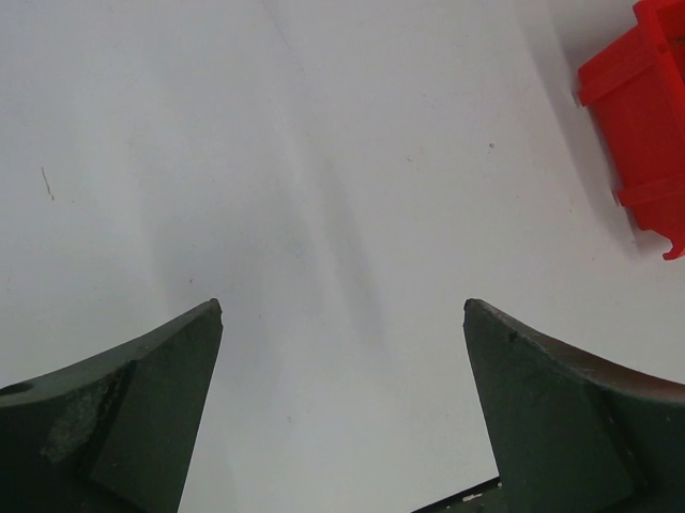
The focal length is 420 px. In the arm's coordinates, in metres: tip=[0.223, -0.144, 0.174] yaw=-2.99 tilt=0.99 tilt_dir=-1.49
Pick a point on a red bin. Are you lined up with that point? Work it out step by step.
Red bin: at (632, 84)
Going straight down, the gripper lands at: (320, 306)
Offset right in the picture: about 0.224 m
Offset up in the picture: about 0.159 m
Picture right, in the arm's axes = (cos(yaw), sin(yaw)) = (cos(-2.99), sin(-2.99)) = (-0.989, -0.151)
Picture up, in the arm's axes = (-sin(yaw), cos(yaw)) = (0.151, -0.989)
Move = offset right * picture right + offset up * picture up = 0.224 * (-0.989, -0.151) + 0.159 * (0.151, -0.989) = (-0.198, -0.191) m
Target = tip + move = (0.223, -0.144) + (-0.198, -0.191) = (0.025, -0.335) m
Length of the move = sqrt((-0.198)^2 + (-0.191)^2) = 0.275 m
Lined up (within 0.02 m)? 0.275 >= 0.02, so no
